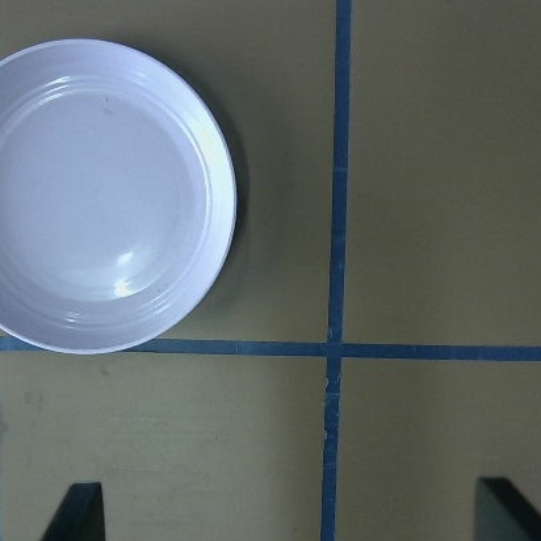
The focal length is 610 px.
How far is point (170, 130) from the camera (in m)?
0.402
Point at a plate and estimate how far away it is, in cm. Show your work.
Pixel: (84, 196)
Edge pixels: (82, 40), (82, 353)
Size in the image = 353 − 40 = 313 px
Physical size ≈ 19.9 cm
Distance from the camera = focal length × physical size ÷ size in the image = 610 × 19.9 ÷ 313 = 38.8 cm
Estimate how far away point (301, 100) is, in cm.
40.1
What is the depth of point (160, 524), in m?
0.434
